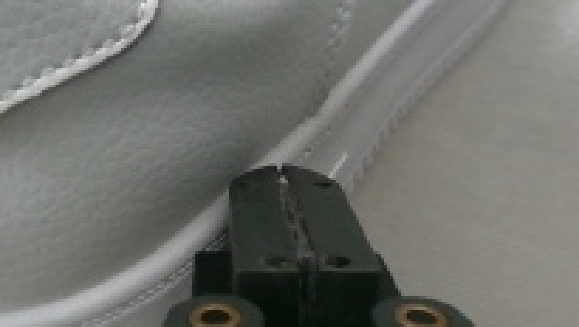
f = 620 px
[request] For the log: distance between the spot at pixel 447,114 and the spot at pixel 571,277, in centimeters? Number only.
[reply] 5.6
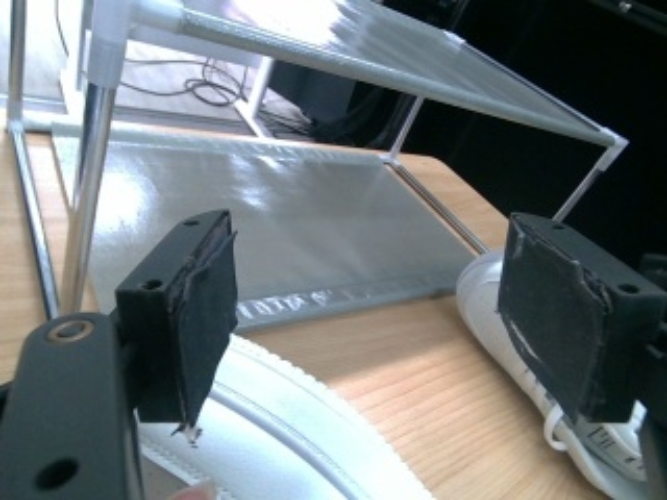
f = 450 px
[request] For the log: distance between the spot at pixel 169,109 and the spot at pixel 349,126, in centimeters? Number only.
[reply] 77.0
